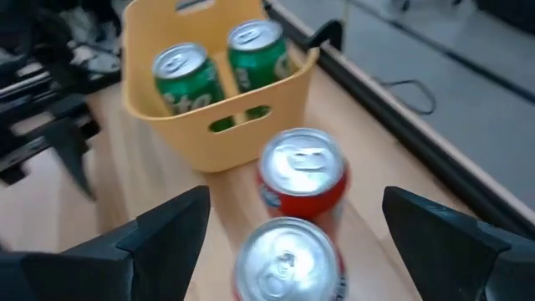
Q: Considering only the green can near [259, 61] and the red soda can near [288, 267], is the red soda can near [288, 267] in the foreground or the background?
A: the foreground
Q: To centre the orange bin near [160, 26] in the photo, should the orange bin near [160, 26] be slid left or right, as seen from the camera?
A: right
